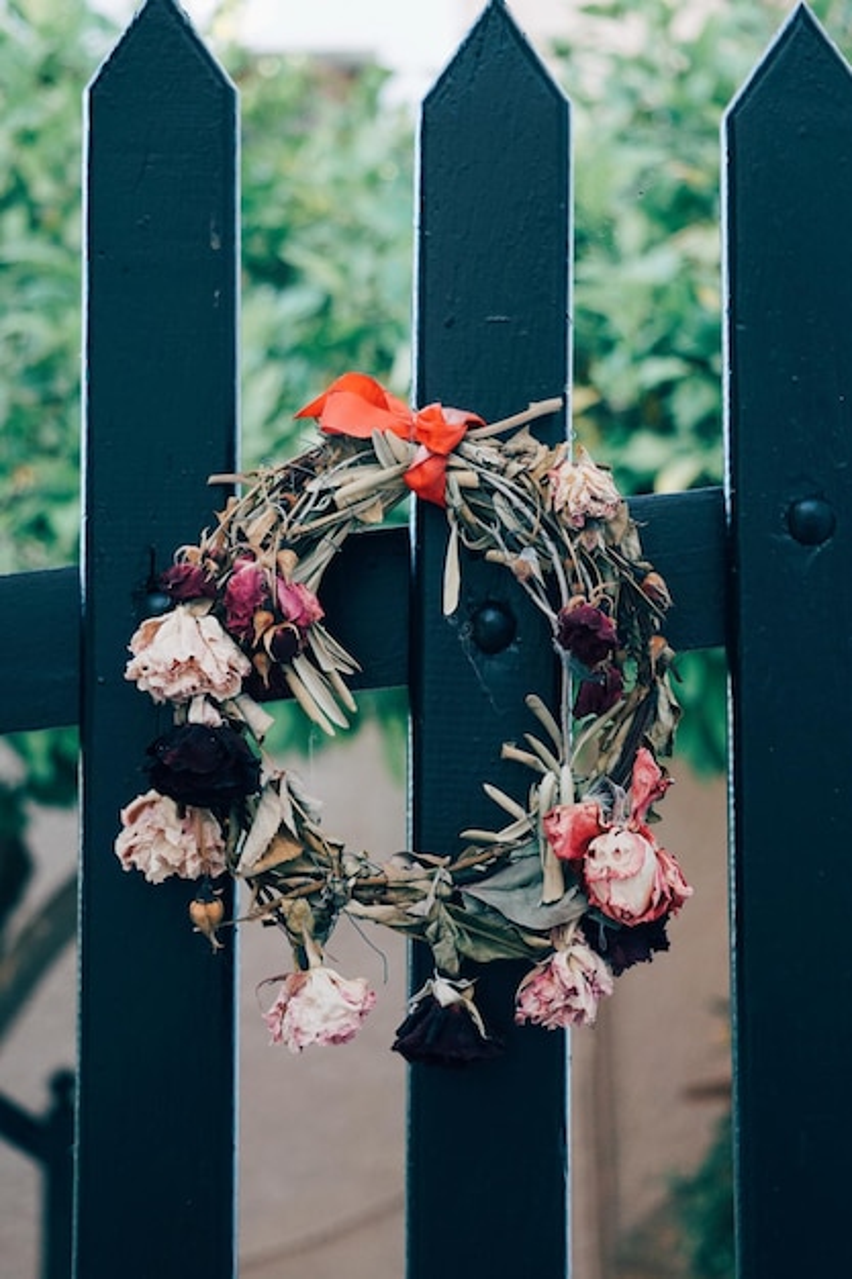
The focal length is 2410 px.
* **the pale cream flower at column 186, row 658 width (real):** 0.057 m
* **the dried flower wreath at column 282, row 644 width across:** 0.277 m
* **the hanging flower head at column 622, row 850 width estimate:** 0.043 m
